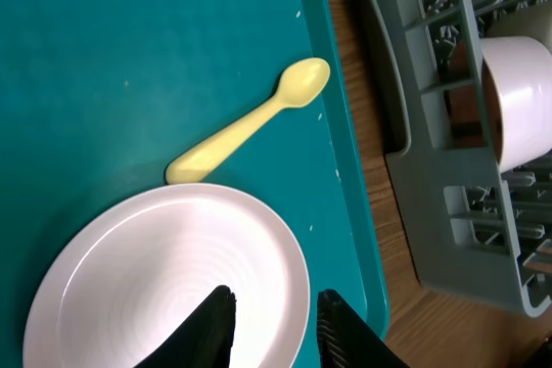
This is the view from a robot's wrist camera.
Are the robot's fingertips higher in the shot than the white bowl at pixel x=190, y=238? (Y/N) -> N.
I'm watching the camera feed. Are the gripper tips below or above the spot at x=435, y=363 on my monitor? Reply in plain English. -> In the photo, the gripper tips are above the spot at x=435, y=363.
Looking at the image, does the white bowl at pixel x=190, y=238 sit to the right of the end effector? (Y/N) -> N.
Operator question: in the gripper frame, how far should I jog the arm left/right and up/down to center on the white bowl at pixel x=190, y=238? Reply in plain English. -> Aligning the claw with the white bowl at pixel x=190, y=238 in the tool frame takes 6.1 cm to the left and 6.6 cm down.
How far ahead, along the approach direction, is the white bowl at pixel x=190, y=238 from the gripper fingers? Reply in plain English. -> The approach-axis offset between the TCP and the white bowl at pixel x=190, y=238 is 12.4 cm.
